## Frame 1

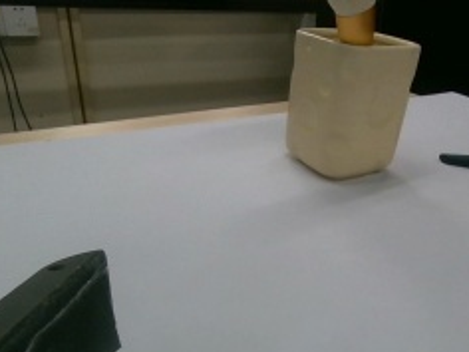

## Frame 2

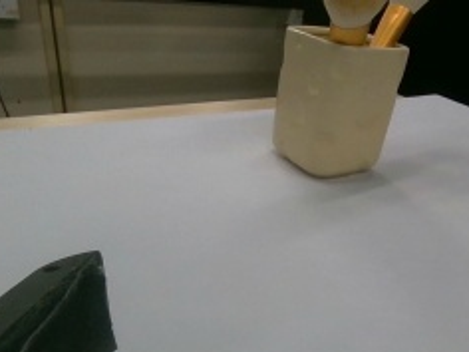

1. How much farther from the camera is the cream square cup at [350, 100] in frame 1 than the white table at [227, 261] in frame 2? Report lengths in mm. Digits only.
69
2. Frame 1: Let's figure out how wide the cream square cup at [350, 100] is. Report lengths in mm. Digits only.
96
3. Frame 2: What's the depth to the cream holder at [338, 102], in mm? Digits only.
330
